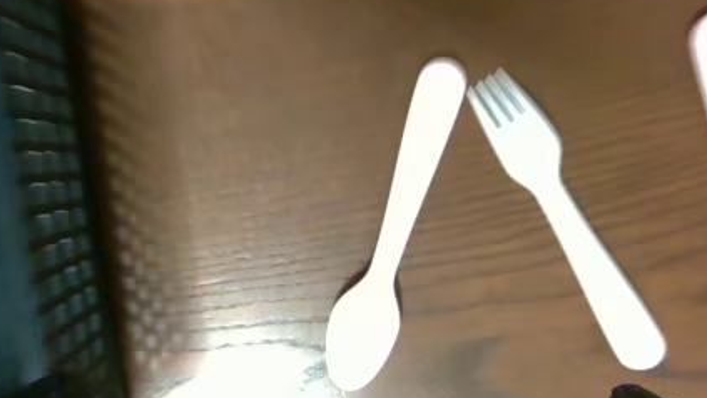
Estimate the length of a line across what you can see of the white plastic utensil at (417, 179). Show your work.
True size ≈ 16.7 cm
Edges: (341, 386), (460, 65)
Apparent size = √((460 - 341)² + (386 - 65)²) = 342 px
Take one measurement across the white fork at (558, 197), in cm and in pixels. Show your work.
True size ≈ 16.4 cm
Edges: (487, 77), (657, 363)
Apparent size = √((657 - 487)² + (363 - 77)²) = 333 px
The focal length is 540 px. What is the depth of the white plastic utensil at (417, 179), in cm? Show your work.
Distance = focal length × true size / apparent size = 540 × 16.7 / 342 = 26.4 cm
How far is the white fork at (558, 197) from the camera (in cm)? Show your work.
Distance = focal length × true size / apparent size = 540 × 16.4 / 333 = 26.6 cm
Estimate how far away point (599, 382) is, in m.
0.269
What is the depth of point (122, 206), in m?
0.266
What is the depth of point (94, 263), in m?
0.254
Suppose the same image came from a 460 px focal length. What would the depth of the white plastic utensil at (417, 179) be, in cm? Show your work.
Distance = focal length × true size / apparent size = 460 × 16.7 / 342 = 22.5 cm
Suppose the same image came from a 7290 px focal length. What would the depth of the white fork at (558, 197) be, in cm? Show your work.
Distance = focal length × true size / apparent size = 7290 × 16.4 / 333 = 359.0 cm
